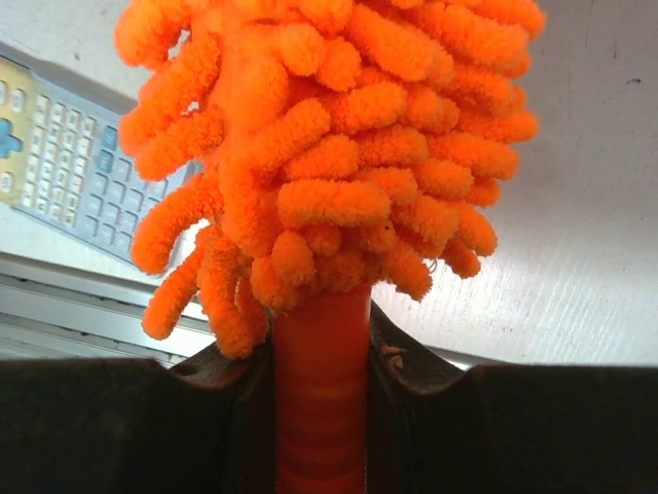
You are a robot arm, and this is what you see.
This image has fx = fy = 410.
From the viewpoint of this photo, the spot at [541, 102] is 18.7 cm away.
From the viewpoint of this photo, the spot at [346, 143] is 7.4 cm away.
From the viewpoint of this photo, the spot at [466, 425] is 3.9 cm away.
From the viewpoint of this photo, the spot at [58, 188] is 21.8 cm away.
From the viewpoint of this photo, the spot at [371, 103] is 7.3 cm away.
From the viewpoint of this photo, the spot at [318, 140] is 7.4 cm away.
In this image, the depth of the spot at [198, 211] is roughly 8.1 cm.
